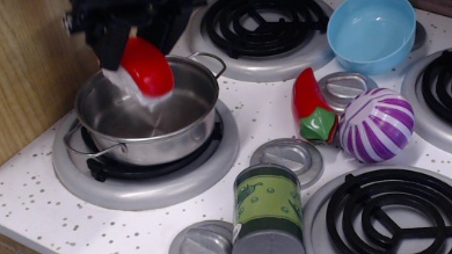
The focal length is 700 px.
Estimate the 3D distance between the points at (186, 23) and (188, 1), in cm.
1.5
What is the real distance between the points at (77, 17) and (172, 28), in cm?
6.6
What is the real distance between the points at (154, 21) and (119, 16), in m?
0.05
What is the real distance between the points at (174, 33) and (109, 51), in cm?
4.7
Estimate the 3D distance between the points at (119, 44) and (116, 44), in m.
0.003
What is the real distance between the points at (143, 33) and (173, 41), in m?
0.03
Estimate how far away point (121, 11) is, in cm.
43.2
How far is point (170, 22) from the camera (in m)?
0.46
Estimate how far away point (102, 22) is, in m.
0.42
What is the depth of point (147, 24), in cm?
47.9
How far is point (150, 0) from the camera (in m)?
0.42
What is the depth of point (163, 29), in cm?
46.6
